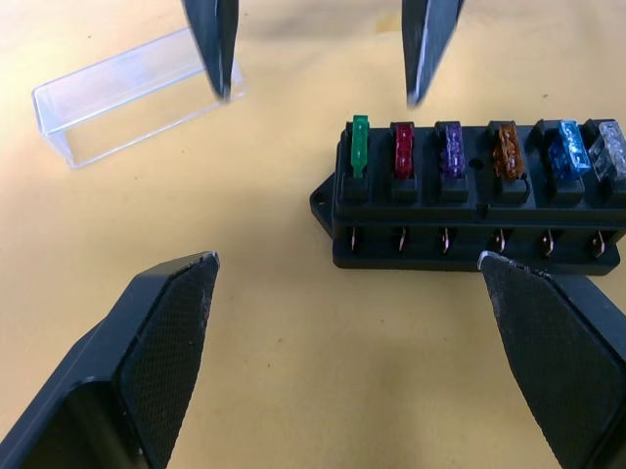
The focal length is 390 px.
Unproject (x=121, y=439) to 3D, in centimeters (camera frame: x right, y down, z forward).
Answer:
(-2.9, 3.2, 5.8)

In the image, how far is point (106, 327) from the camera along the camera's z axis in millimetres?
63

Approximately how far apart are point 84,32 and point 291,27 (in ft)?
0.412

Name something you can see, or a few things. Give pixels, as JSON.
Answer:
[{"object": "clear cover", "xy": [128, 92]}]

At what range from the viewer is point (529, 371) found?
8.0cm

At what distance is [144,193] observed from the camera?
16.3 centimetres

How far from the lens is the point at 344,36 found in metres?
0.203

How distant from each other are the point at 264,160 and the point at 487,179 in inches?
3.52

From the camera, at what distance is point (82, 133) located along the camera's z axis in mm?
185

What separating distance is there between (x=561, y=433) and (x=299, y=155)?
130mm

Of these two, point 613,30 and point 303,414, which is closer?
point 303,414

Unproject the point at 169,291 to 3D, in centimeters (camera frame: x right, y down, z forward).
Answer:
(-2.7, 1.1, 7.2)

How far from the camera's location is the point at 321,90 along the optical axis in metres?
0.183

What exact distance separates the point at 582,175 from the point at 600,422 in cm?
8.5

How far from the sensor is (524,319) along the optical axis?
82 millimetres

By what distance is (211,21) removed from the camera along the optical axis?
0.350 ft

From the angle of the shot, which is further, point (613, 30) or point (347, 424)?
point (613, 30)

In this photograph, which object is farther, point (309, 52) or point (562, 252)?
point (309, 52)
